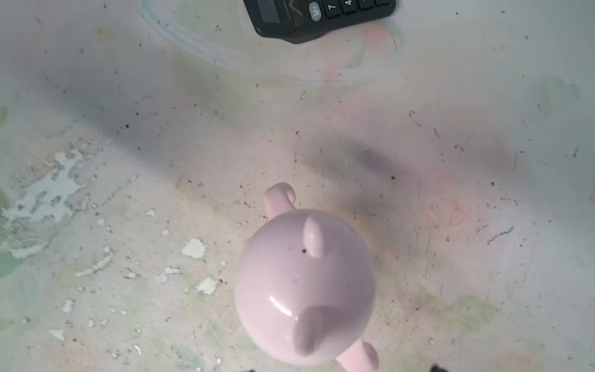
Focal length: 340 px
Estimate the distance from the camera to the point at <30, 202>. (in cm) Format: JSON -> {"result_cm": 35.6}
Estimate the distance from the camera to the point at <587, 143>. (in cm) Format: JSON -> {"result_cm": 30.3}
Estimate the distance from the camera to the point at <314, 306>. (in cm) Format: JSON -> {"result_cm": 15.7}
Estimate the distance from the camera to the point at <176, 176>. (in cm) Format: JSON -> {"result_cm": 34.3}
